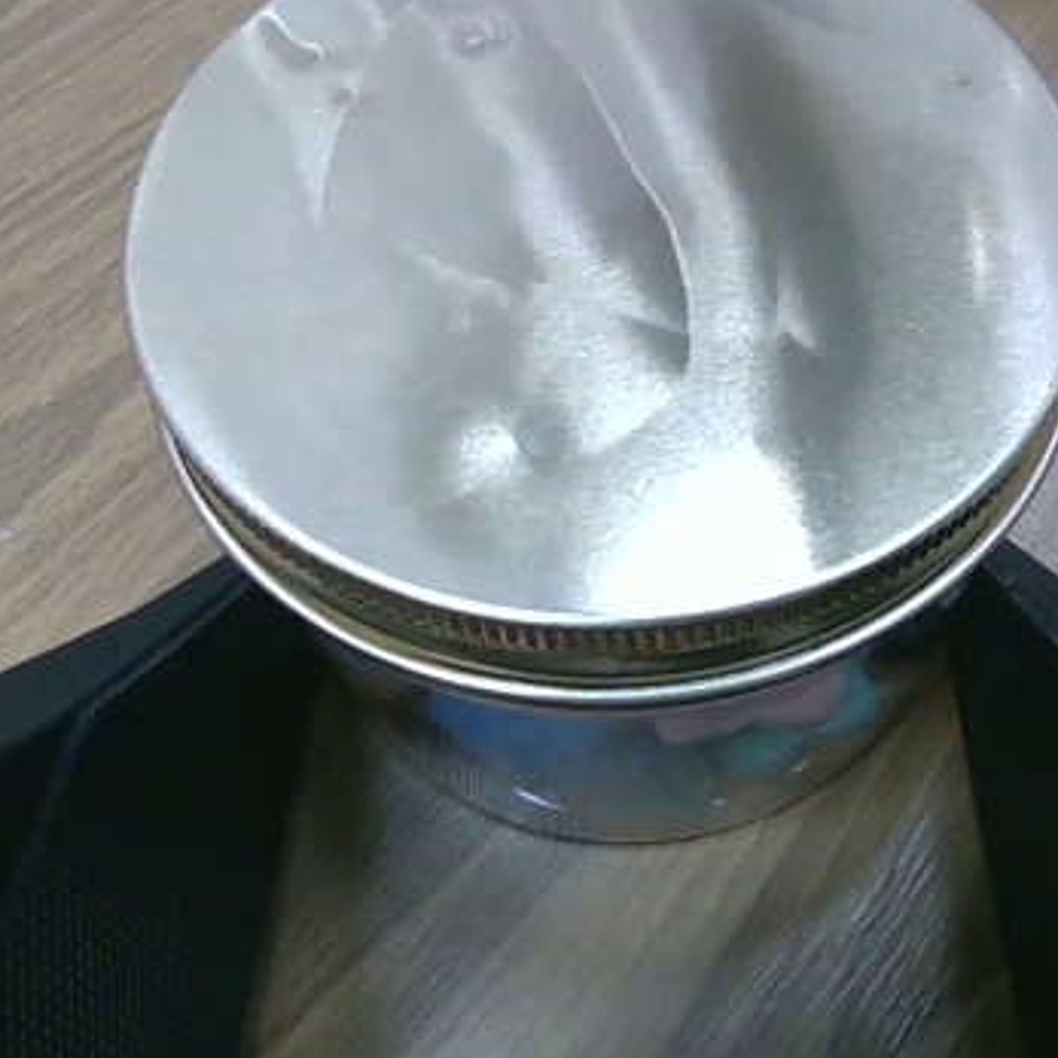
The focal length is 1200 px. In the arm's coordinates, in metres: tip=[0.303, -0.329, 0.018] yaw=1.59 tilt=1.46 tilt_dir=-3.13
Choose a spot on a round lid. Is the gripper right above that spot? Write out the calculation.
Round lid: at (608, 266)
Going straight down, the gripper lands at: (637, 546)
Error right in the image: about -0.001 m
Error up in the image: about -0.006 m (as if seen from straight overhead; perspective puts the point's pixel above the landing spot)
Image right, in the arm's axes = (cos(yaw), sin(yaw)) = (cos(1.59), sin(1.59)) = (-0.019, 1.000)
Image up, in the arm's axes = (-sin(yaw), cos(yaw)) = (-1.000, -0.019)
Move = error right * image right + error up * image up = -0.001 * (-0.019, 1.000) + (-0.006) * (-1.000, -0.019) = (0.006, -0.001) m
Target = tip + move = (0.303, -0.329) + (0.006, -0.001) = (0.309, -0.330) m
Length of the move = sqrt(0.006^2 + (-0.001)^2) = 0.006 m
Lined up (within 0.02 m)? 0.006 < 0.02, so yes
